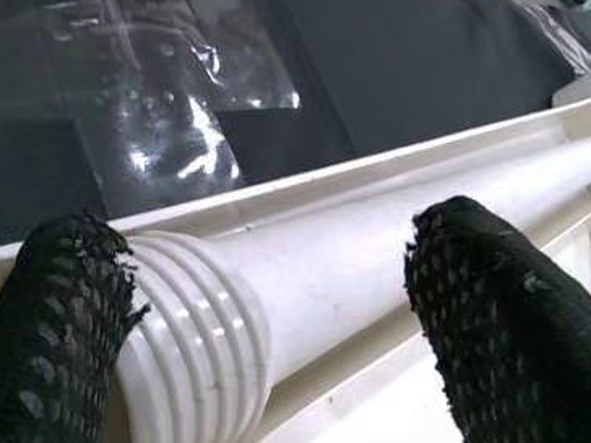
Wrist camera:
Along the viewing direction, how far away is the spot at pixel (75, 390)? 2.8 in.
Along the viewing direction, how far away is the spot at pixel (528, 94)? 17.4 in.
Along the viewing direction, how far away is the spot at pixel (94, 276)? 3.4 in.
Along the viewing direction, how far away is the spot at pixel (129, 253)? 4.2 in.
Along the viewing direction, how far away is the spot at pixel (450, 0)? 17.0 in.
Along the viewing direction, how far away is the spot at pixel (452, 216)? 3.7 in.
